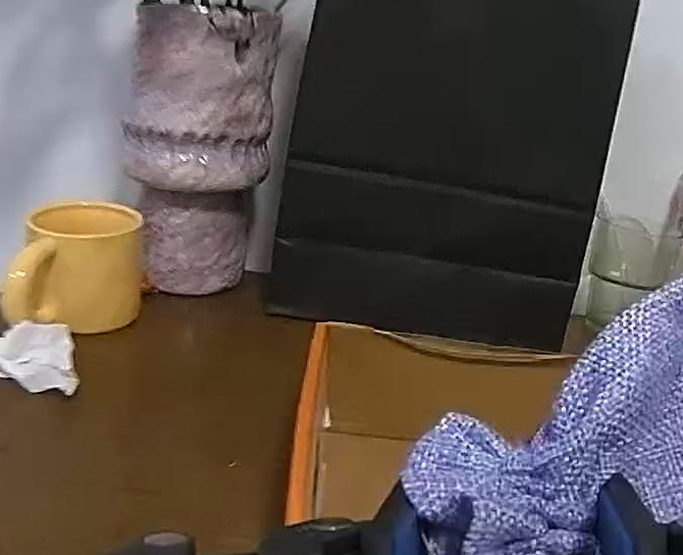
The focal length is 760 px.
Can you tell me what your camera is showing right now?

My gripper is at a bunched-up blue-purple woven cloth over an open cardboard box on a brown table, with a yellow mug, a pinkish textured vase-like container and a black bag-like object nearby.

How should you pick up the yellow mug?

Grip it gently by its handle, keeping it upright.

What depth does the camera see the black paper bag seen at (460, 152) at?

Approx. 0.592 metres.

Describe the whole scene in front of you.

A dark brown table stands against a pale wall, with an open box with an orange edge near the front and a blue-purple woven cloth bunched up at my gripper. On the left are a yellow mug, a crumpled white piece of paper or tissue and a mottled pinkish container with things sticking out of the top. A large black panel-like object with creases stands behind the box, and some greenish clear glass is at the right.

